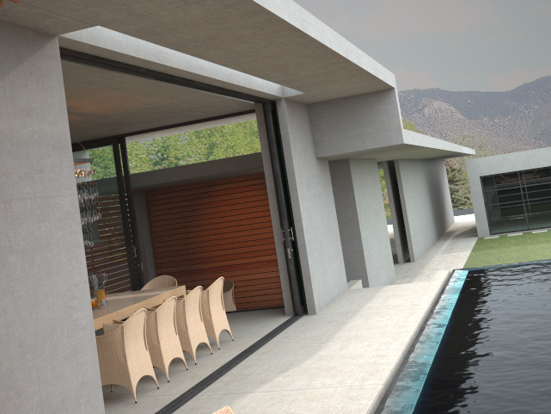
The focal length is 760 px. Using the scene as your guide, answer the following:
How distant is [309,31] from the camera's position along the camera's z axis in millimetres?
7147

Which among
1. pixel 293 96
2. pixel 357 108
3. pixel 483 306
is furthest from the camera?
pixel 357 108

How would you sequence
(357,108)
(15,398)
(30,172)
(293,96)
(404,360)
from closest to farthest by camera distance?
(15,398), (30,172), (404,360), (293,96), (357,108)

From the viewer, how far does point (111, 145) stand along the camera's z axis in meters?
13.2

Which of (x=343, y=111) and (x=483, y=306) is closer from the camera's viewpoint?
(x=483, y=306)

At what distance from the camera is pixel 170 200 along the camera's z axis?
1703 cm

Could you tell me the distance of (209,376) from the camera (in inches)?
325

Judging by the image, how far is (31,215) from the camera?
512cm

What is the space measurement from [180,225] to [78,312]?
452 inches

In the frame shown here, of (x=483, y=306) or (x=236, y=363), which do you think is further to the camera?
(x=483, y=306)

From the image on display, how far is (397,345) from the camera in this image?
859cm

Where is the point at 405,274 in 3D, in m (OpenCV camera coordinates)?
(3.25, 1.68, 19.44)

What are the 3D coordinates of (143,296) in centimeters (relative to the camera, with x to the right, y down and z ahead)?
(-170, 114, 995)

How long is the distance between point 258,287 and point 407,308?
6.09 m

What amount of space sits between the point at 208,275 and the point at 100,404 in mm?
11187

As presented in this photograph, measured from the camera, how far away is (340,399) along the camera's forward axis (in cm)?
678

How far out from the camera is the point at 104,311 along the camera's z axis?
8.99 m

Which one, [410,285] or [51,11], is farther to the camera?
[410,285]

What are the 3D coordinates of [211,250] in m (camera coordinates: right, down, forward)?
(-1.42, 0.93, 16.81)

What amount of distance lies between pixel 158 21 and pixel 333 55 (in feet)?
10.3

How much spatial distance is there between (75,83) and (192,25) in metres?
2.22

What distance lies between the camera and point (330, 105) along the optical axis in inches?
500

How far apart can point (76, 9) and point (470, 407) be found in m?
4.18
